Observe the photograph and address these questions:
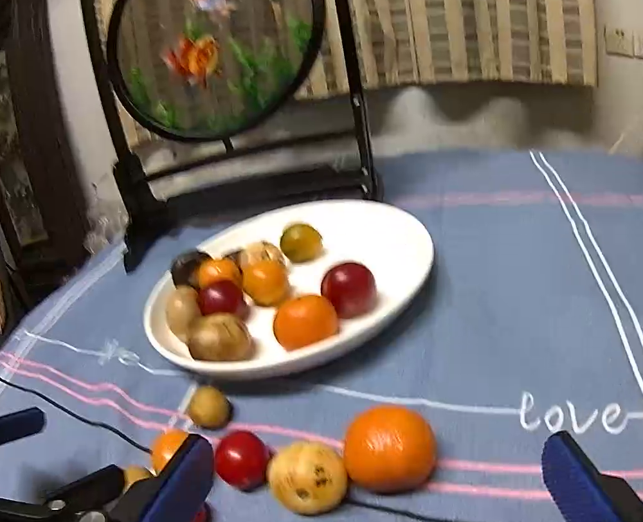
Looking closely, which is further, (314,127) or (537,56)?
(314,127)

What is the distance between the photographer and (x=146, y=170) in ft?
4.44

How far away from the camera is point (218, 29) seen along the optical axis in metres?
0.41

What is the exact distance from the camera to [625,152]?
2.670 ft

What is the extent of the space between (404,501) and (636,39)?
1181 mm

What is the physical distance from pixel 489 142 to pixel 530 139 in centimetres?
11.6

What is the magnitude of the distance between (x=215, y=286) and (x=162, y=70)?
326 millimetres

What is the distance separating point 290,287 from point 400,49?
0.84 metres

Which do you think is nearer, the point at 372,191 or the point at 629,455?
the point at 629,455

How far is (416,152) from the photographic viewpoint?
61.5cm

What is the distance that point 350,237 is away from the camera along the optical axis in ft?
1.30

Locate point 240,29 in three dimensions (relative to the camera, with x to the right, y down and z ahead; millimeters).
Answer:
(-104, -276, 406)

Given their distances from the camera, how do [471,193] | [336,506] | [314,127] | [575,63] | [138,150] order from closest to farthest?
1. [336,506]
2. [471,193]
3. [575,63]
4. [314,127]
5. [138,150]

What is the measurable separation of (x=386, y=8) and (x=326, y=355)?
0.96m

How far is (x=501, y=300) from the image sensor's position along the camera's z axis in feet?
0.89

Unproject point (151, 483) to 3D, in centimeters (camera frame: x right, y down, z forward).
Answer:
(-4.3, 5.0, 7.7)

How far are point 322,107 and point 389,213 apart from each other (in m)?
0.81

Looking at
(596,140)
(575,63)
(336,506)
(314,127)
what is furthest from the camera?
(314,127)

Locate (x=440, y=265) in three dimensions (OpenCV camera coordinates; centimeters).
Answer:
(10.2, 0.3, 33.0)

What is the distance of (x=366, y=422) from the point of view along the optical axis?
172 millimetres

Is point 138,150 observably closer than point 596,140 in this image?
No

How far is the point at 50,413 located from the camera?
0.28 m

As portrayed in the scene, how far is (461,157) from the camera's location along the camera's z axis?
0.55 meters
